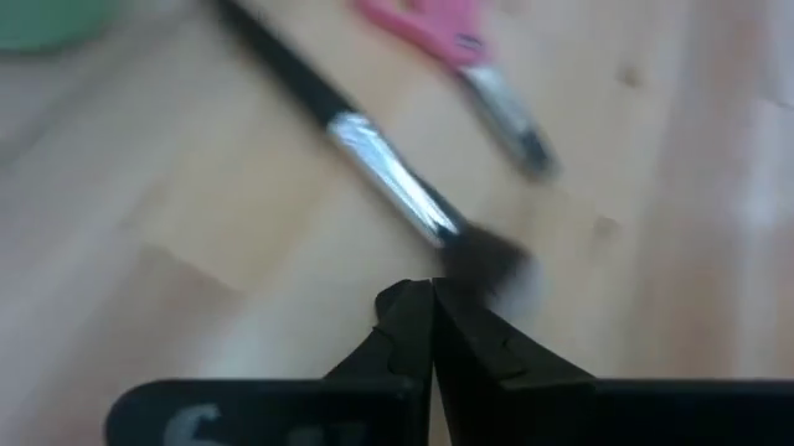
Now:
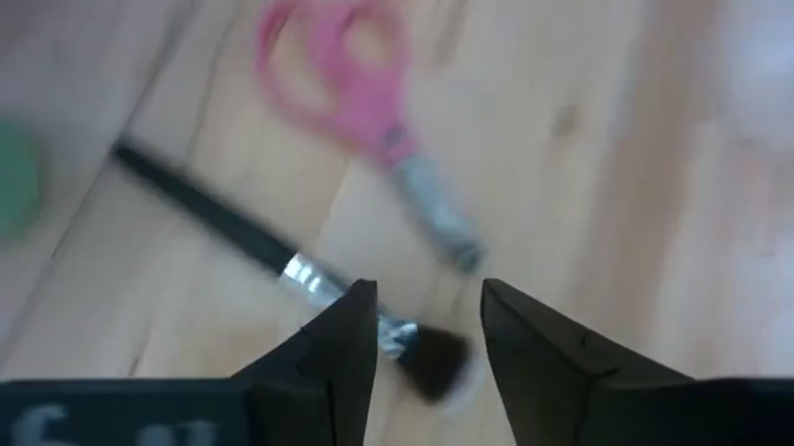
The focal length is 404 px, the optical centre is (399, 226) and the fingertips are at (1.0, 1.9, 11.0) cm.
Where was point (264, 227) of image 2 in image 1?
[328, 81]
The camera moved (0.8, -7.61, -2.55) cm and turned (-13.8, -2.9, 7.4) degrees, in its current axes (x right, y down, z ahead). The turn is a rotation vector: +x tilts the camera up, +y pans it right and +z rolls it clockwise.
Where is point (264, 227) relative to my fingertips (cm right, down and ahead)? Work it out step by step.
Match in image 1: (328, 81)
Lens distortion: small
With the camera's turn undone = (328, 81) rotated by (13.8, 2.9, -7.4) degrees = (315, -29)
Disparity in y = -29 - 227 = -256 px
Pixels from centre = -29 - 226 = -255 px
Depth = (focal length · move down - pixels from centre · move ahead) / disparity = (404 · (-7.61) - (-255) · (-2.55)) / (-256) = (-3074.44 - 650.25) / (-256) = -3724.69 / (-256) = 14.5 cm
Right of the camera = (x - centre x) · depth / focal length = (264 - 399) · 14.5 / 404 = -4.8 cm
Down from the camera = (y - centre y) · depth / focal length = (227 - 226) · 14.5 / 404 = 0.0 cm
Offset = (right, down, depth) - fingertips = (-4.8, 0.0, 14.5) - (1.0, 1.9, 11.0) = (-5.8, -1.9, 3.5) cm
If I closed now, would that point be between the fingertips? no
